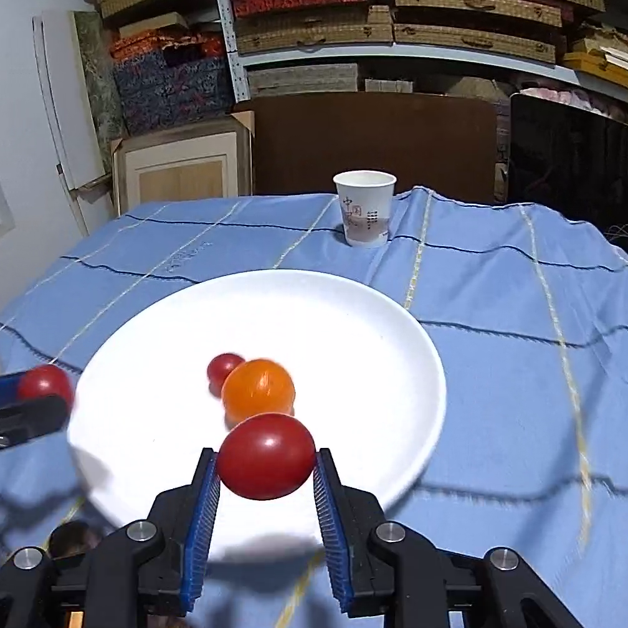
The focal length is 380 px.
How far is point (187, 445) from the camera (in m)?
0.246
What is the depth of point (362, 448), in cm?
22.6
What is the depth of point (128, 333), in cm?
30.9
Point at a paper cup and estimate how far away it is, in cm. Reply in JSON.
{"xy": [363, 192], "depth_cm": 38.5}
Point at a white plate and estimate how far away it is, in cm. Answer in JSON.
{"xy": [363, 364], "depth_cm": 28.0}
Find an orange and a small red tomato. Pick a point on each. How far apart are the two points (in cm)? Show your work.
Orange: at (259, 386), depth ≈ 22.7 cm
Small red tomato: at (266, 456), depth ≈ 10.8 cm
Difference in the image plane ≈ 1.4 cm
Depth difference = 22.7 - 10.8 = 11.9 cm
Straight-line distance = √(difference in the image plane² + depth difference²) = √(1.4² + 11.9²) = 12.0 cm
